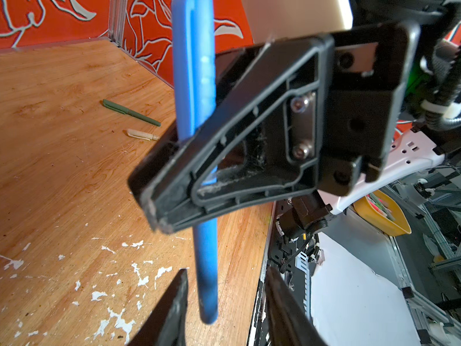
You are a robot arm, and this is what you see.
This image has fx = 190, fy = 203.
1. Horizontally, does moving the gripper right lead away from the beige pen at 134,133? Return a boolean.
true
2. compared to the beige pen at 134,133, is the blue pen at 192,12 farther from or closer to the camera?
closer
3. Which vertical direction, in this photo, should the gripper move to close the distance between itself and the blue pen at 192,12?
up
